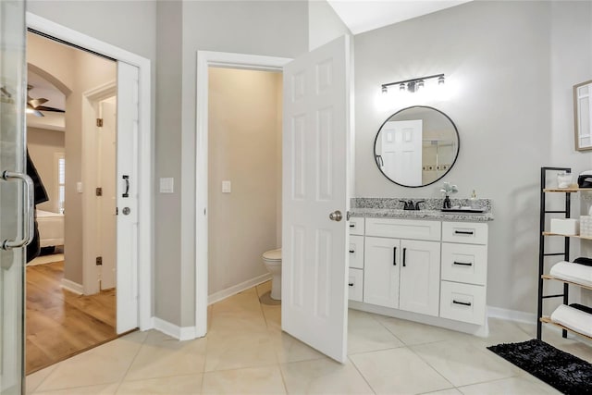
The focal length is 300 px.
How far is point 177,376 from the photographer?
1727 mm

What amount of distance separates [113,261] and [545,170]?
3.99m

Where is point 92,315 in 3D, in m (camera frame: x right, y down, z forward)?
(-1.71, 1.00, 2.55)

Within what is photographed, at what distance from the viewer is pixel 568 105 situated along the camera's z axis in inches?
90.2

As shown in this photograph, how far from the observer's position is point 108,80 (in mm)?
2785

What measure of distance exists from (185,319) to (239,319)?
1.55 feet

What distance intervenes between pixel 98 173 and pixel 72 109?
71 cm

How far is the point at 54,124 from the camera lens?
611 cm

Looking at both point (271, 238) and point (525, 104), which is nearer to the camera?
point (525, 104)

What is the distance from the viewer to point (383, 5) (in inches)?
109

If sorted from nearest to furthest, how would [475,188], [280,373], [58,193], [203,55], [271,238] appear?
[280,373] → [203,55] → [475,188] → [271,238] → [58,193]

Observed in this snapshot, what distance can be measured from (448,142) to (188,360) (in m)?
2.70

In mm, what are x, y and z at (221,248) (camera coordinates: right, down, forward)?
(-739, 505, 3004)

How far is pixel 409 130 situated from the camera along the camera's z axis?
2.94 metres

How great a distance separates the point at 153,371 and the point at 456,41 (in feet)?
11.4

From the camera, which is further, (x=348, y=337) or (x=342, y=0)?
(x=342, y=0)

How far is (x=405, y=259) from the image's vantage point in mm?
2424

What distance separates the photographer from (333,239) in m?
1.88

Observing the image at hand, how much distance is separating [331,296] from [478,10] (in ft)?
8.93

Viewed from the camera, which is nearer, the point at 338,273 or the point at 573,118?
the point at 338,273

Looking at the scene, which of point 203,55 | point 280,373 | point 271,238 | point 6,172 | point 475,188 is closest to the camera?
point 6,172

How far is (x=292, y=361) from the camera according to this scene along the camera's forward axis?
6.17 feet

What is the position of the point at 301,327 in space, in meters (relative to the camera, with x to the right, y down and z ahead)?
(0.04, 0.91, 2.11)
